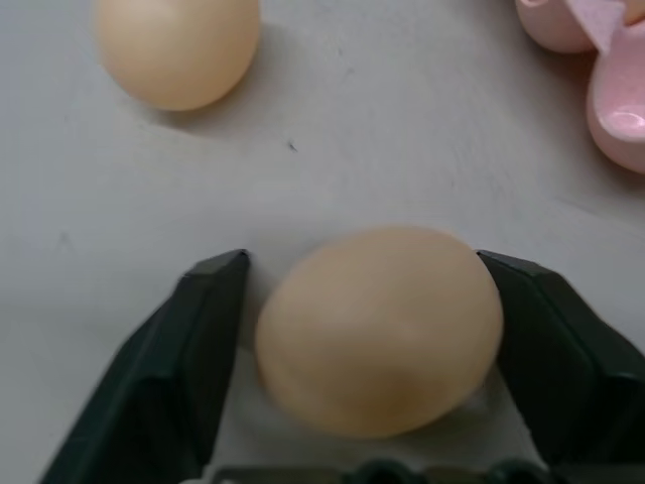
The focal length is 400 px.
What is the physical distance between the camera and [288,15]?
118 mm

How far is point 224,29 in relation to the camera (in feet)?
0.292

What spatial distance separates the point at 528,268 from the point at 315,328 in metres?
0.044

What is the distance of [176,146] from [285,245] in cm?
4.2

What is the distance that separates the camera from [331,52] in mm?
116

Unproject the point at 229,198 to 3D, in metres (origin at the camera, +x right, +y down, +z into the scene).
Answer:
(-0.025, -0.012, 0.106)

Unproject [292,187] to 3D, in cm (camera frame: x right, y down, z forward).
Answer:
(-0.8, -1.5, 10.7)

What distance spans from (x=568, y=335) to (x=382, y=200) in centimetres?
5.4

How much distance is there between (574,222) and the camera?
0.099m

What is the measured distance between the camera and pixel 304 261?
82mm

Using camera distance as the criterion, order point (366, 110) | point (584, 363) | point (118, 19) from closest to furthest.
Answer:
point (584, 363) → point (118, 19) → point (366, 110)

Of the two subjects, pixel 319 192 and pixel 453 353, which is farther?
pixel 319 192

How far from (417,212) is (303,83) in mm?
49

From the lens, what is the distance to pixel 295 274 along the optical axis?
0.080m

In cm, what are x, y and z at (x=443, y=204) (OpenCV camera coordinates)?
(3.2, -1.0, 10.4)

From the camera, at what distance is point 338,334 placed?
7.0 centimetres

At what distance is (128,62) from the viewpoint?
0.294 ft

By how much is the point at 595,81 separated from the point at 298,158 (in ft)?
0.239

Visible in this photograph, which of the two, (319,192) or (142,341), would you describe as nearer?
(142,341)

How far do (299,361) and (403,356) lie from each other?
1.8cm

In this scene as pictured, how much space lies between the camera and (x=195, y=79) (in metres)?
0.093

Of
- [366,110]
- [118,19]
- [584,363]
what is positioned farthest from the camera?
[366,110]

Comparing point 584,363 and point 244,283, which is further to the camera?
point 244,283
